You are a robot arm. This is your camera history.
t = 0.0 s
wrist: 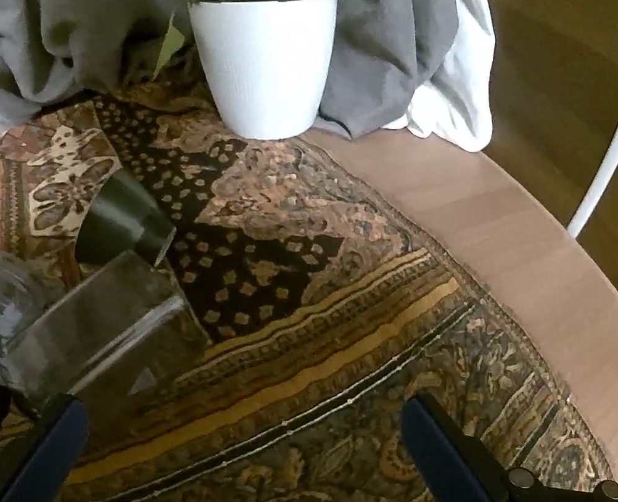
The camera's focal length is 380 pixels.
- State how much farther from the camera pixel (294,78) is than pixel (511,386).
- Pixel (294,78) is 122 millimetres farther back.
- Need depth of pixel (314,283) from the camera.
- Around 253 millimetres.
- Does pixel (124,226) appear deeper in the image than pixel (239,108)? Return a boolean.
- false
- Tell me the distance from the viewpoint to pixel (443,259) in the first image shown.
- Its depth is about 280 millimetres.
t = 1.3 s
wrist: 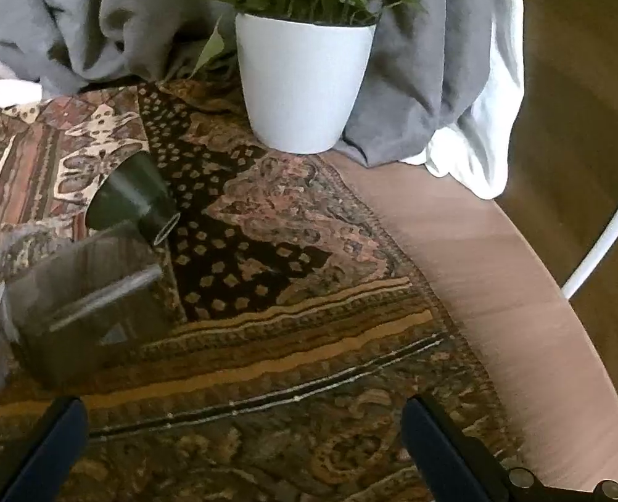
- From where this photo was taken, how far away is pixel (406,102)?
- Roughly 377 millimetres from the viewpoint.
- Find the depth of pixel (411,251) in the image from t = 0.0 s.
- About 281 millimetres from the camera.
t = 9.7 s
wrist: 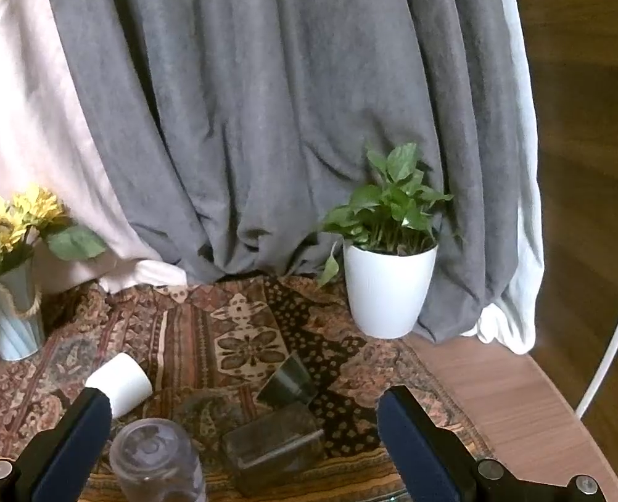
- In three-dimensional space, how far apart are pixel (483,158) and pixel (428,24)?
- My estimate is 189 millimetres.
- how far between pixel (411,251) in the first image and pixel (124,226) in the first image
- It's about 203 millimetres.
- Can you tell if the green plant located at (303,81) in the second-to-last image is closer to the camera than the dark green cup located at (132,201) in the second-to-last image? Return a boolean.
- false
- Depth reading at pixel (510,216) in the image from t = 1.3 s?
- Estimated at 404 millimetres.
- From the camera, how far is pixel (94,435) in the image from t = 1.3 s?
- Close to 167 millimetres.
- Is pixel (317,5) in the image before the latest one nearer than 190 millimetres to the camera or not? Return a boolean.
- false
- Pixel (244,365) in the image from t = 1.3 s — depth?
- 220 millimetres.
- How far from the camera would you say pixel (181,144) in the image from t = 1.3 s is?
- It's 392 millimetres away.
